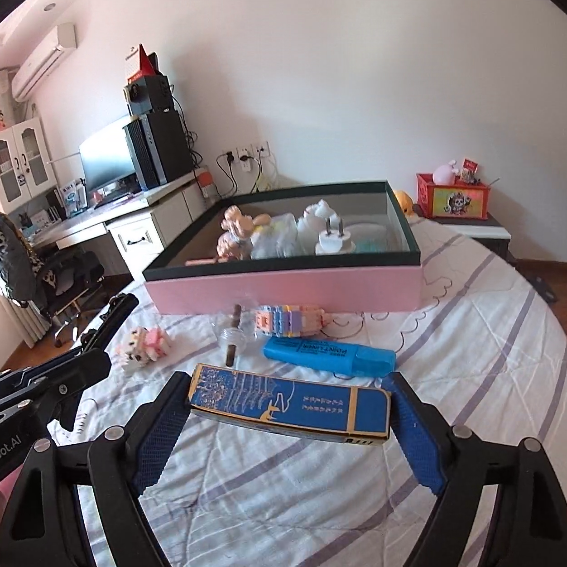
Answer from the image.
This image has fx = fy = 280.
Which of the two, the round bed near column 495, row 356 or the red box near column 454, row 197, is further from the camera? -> the red box
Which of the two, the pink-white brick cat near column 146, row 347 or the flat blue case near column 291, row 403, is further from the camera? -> the pink-white brick cat
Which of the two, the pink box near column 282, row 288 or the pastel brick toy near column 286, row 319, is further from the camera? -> the pink box
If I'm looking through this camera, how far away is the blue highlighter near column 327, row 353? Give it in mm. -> 198 millimeters
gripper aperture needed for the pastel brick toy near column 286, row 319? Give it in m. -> 0.023 meters
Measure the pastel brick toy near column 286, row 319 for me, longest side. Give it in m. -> 0.056 meters
